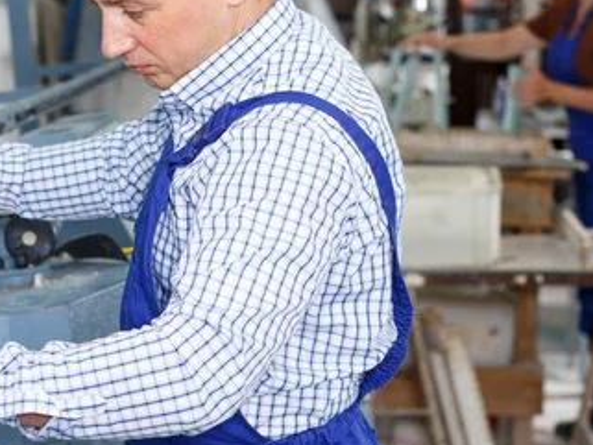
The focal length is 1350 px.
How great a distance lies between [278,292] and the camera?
4.11ft

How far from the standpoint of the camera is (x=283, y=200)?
127 cm

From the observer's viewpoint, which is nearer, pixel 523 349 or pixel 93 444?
pixel 93 444

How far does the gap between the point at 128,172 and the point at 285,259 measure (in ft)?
2.09

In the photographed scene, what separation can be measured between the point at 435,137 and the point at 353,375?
2565 mm

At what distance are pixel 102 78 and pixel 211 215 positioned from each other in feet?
6.87

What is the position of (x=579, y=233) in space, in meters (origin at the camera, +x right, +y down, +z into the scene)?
(0.74, 0.03, 3.58)

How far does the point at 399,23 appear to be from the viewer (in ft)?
18.3

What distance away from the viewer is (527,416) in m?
4.06

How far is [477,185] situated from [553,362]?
1.96 m

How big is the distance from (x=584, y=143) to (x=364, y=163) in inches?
109

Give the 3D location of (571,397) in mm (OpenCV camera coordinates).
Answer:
(848, 542, 4227)

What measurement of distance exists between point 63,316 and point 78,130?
65cm

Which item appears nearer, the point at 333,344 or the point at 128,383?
the point at 128,383

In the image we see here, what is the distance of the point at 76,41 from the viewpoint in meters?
5.26

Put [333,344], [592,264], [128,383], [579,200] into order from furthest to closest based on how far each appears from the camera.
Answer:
[579,200]
[592,264]
[333,344]
[128,383]

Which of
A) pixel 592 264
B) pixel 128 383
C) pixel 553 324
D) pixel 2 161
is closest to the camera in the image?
pixel 128 383

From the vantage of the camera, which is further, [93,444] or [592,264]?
[592,264]

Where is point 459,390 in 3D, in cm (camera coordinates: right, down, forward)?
(42, 44, 353)

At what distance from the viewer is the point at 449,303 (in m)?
4.16

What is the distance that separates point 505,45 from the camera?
180 inches

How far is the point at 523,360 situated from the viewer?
406 centimetres

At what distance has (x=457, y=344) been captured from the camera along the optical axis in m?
3.59
